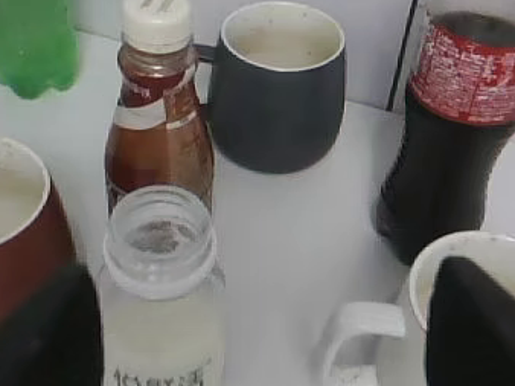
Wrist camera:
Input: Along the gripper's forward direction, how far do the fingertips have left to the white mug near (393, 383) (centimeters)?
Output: 15.8 cm.
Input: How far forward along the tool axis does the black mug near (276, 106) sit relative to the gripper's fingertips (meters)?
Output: 0.310 m.
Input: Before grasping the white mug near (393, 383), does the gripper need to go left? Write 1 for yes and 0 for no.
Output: 0
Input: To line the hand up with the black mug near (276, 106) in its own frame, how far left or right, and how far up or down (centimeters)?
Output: Right: 0.9 cm; down: 7.4 cm.
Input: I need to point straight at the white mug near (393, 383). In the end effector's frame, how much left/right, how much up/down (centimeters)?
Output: Right: 5.6 cm; down: 14.9 cm.
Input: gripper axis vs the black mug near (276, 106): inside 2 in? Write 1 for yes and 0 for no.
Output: 0
